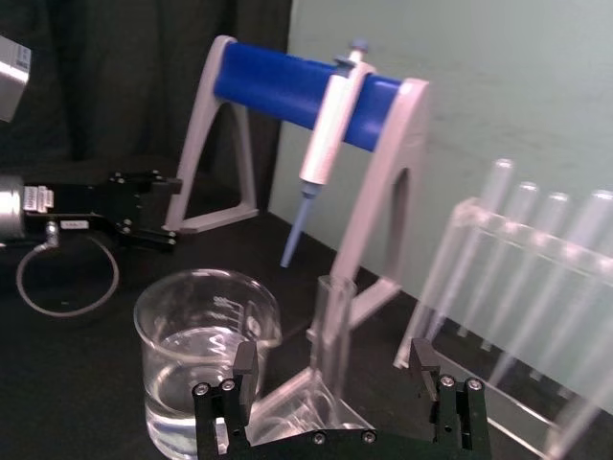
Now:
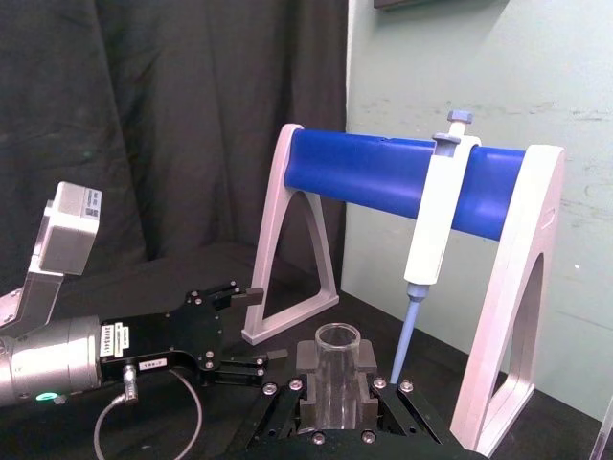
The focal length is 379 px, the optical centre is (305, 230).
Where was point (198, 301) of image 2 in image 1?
[121, 180]
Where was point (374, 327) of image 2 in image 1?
[283, 237]
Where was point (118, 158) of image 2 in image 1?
[44, 45]
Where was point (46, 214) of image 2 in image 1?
out of view
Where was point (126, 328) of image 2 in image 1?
[50, 191]
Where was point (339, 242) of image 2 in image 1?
[269, 169]
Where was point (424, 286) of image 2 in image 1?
[315, 184]
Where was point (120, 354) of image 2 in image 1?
[43, 210]
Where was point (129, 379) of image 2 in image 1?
[51, 232]
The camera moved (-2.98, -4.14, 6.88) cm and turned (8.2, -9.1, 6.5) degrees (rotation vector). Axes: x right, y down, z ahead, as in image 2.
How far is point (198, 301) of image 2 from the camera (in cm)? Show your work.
Same point in image 1: (121, 180)
Lens distortion: small
With the camera's turn undone = (121, 180) rotated by (-8.2, 9.1, -6.5) degrees = (190, 252)
Disparity in y = 252 - 301 = -49 px
Pixels from centre = 252 - 230 = 22 px
Depth = (focal length · move down - pixels from centre · move ahead) / disparity = (379 · (-4.14) - 22 · 6.88) / (-49) = (-1569.06 - 151.36) / (-49) = -1720.42 / (-49) = 35.1 cm
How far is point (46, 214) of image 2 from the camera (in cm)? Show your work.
Same point in image 1: out of view, so can't triangulate
Depth ≈ 21.2 cm
